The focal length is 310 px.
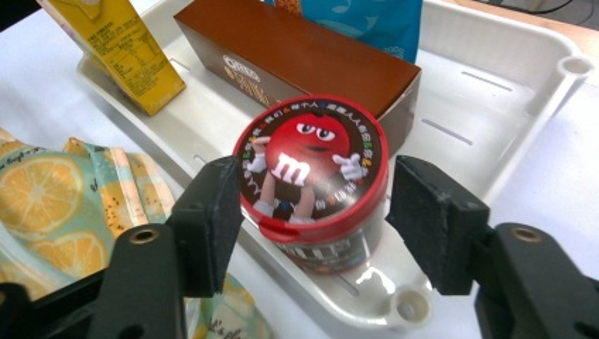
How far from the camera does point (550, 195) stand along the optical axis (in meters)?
0.171

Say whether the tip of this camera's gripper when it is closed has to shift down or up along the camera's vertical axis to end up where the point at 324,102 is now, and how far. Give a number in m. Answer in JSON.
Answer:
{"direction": "up", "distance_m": 0.036}

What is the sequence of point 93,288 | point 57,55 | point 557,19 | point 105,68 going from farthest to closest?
point 557,19, point 57,55, point 105,68, point 93,288

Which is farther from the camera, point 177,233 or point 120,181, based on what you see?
point 120,181

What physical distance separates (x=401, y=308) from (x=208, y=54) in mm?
220

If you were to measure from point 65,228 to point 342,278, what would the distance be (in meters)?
0.160

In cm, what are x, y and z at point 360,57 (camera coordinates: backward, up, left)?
(-17.3, 6.3, -3.5)

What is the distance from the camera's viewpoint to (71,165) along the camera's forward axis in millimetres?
188

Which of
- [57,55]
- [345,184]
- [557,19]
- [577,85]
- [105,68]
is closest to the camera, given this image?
[345,184]

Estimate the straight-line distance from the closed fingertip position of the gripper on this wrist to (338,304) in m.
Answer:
0.054

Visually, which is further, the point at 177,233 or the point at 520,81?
the point at 520,81

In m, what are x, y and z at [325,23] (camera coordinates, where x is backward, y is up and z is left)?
(-0.197, 0.094, -0.017)

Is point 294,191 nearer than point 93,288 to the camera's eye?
No

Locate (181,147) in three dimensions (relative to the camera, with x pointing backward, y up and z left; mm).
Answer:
(-238, 17, 91)

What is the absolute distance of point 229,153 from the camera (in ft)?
0.745

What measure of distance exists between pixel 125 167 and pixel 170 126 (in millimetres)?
74

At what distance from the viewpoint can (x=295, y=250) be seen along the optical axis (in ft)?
0.414

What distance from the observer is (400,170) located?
0.096 metres

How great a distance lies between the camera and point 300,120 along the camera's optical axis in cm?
13.1

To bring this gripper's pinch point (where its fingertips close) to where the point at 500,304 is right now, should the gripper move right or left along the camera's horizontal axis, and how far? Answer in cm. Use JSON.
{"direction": "right", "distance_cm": 3.3}

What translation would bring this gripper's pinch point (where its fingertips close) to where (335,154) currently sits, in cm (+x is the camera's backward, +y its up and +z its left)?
(-0.8, 1.2, -0.6)

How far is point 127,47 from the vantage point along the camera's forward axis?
0.708 feet

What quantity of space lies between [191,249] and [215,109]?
19.9 cm

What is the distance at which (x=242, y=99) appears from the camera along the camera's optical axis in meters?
0.252

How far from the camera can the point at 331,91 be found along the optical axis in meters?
0.164

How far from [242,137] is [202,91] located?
0.554 feet

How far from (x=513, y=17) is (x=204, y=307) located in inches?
13.21
